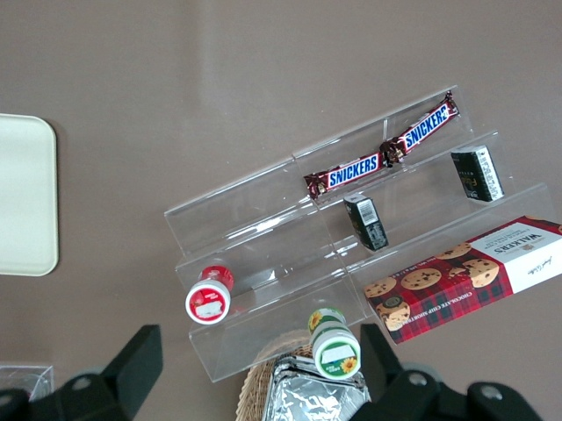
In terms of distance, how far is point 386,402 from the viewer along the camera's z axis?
91 millimetres

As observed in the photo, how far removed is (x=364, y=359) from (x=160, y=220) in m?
0.510

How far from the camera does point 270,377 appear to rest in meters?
0.573

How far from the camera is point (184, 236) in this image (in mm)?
583

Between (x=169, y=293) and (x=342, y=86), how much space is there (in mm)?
453

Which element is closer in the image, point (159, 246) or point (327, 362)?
point (327, 362)

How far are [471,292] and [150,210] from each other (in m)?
0.477

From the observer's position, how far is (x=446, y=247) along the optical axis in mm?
574

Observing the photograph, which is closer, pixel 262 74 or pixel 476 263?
pixel 476 263

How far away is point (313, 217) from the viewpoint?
59.5 cm

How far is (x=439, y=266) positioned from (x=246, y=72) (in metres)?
0.404

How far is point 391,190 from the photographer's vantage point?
0.600m

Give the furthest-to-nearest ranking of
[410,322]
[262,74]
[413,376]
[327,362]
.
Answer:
[262,74]
[410,322]
[327,362]
[413,376]

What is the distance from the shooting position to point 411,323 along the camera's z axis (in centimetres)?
37.9

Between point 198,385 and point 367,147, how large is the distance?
0.510 metres

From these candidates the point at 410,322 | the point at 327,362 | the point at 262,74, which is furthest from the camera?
the point at 262,74

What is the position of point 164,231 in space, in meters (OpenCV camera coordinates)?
(-0.203, 0.039, 0.582)

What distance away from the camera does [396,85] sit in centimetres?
57.6

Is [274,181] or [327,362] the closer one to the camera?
[327,362]

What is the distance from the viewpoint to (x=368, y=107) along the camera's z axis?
57.7 centimetres

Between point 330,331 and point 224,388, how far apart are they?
0.371m

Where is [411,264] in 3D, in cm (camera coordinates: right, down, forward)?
(20.1, 9.1, 56.0)

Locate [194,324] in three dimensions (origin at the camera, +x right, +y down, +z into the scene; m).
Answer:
(-0.156, 0.200, 0.594)
